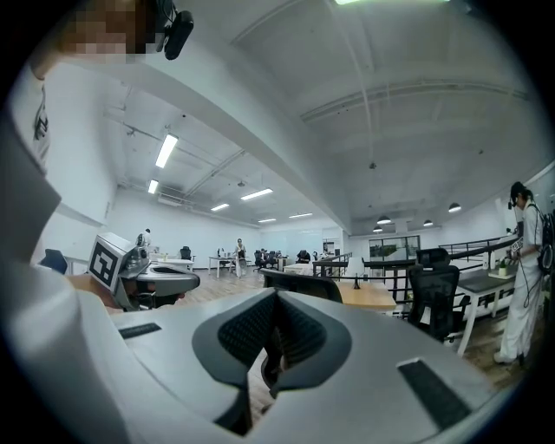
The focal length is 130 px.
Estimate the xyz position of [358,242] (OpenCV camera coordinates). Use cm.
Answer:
(392.5, 103.7, 565.3)

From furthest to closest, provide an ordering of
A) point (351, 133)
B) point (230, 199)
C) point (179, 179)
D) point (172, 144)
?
point (230, 199) → point (179, 179) → point (351, 133) → point (172, 144)

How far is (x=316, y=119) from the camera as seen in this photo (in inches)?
71.56

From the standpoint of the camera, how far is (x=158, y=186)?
13.088 feet

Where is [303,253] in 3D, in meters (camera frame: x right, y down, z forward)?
(1.088, 1.379, 5.330)

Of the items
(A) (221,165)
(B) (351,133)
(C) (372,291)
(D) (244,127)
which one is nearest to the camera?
(D) (244,127)

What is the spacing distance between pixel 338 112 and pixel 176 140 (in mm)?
2614

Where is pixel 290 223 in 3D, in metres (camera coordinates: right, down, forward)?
(0.672, 0.117, 6.335)

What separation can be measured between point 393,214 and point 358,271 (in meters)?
6.029

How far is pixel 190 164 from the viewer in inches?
120.53

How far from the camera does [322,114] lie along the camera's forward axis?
170.3 centimetres

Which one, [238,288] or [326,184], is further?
[238,288]

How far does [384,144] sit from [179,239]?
7.696 metres

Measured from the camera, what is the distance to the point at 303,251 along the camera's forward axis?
5352mm

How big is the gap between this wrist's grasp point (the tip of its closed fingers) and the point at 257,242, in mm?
7403

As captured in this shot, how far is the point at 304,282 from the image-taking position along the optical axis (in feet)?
1.322

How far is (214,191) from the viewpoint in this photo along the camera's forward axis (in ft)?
16.170

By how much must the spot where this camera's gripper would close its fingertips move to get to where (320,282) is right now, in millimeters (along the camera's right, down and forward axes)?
(145, 143, 276)

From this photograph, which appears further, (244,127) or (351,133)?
(351,133)

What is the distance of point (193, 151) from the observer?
2.542 m

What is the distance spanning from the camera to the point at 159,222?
4.381 metres

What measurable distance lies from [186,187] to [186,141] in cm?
265.3

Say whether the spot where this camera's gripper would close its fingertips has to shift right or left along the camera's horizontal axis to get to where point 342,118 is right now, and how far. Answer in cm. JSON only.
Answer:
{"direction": "right", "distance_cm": 116.7}

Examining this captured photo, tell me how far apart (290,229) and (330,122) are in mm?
4821

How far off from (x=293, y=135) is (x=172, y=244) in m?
6.029

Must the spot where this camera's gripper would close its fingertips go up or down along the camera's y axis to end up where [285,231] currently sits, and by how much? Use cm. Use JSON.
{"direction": "down", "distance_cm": 48.0}

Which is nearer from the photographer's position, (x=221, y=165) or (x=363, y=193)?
(x=221, y=165)
